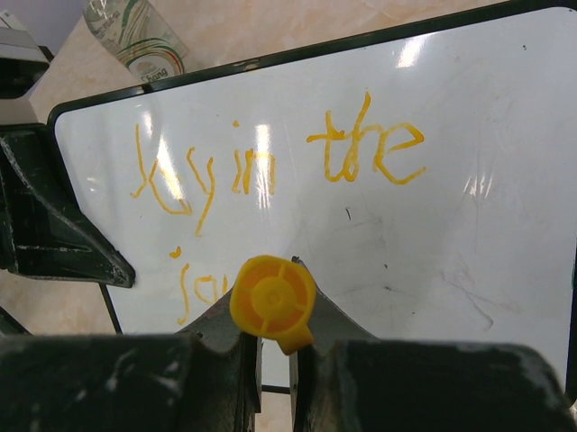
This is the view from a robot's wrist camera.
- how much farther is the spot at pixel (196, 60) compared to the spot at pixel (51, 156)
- Compared with the spot at pixel (51, 156), the spot at pixel (196, 60) is farther from the lens by 20.8 centimetres.
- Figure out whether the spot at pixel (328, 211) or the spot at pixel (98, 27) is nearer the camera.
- Of the spot at pixel (98, 27) and the spot at pixel (328, 211), the one in front from the camera's view is the spot at pixel (328, 211).
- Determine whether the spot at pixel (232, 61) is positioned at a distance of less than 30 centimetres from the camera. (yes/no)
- no
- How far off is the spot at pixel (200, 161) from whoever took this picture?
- The spot at pixel (200, 161) appears at a camera distance of 20.5 centimetres.
